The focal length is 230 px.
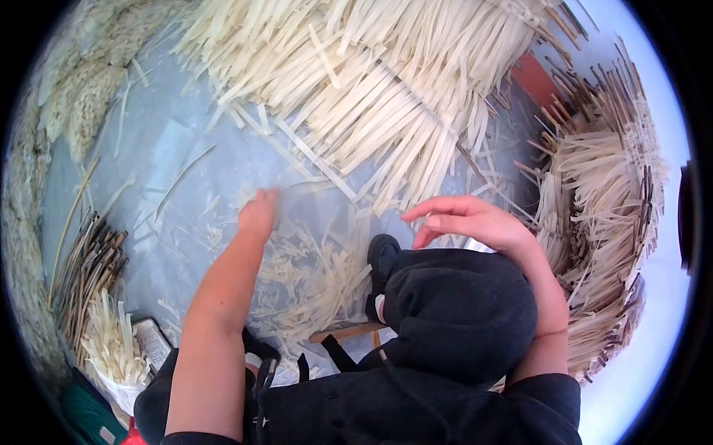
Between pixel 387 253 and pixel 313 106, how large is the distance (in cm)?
40.9

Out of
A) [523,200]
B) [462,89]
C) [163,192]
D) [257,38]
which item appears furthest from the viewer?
[523,200]

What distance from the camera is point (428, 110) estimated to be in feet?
1.735

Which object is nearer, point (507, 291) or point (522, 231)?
point (507, 291)

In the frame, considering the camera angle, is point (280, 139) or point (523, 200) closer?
point (280, 139)

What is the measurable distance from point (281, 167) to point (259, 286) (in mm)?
315

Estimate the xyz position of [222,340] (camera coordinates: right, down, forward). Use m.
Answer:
(-0.155, 0.149, 0.218)

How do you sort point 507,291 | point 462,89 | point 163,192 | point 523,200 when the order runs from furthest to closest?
point 523,200
point 462,89
point 163,192
point 507,291

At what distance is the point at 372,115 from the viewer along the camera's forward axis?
1.703ft

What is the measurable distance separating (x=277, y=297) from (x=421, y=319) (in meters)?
0.442

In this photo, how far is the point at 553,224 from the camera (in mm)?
543

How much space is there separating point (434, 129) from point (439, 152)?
65 mm

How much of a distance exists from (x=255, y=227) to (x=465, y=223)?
0.360 metres

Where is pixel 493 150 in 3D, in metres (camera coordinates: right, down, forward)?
(0.518, -0.246, 0.675)

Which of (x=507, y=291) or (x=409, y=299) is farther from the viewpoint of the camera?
(x=409, y=299)

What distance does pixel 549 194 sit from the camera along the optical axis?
53.7 cm

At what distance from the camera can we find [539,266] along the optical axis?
207 millimetres

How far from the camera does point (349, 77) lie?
1.574 ft

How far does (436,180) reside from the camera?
592 mm

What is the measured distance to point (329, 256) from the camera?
22.96 inches

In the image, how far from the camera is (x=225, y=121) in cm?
49.1

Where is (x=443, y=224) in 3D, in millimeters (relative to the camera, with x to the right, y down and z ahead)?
(107, 6, 242)

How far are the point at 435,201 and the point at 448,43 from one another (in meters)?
0.528
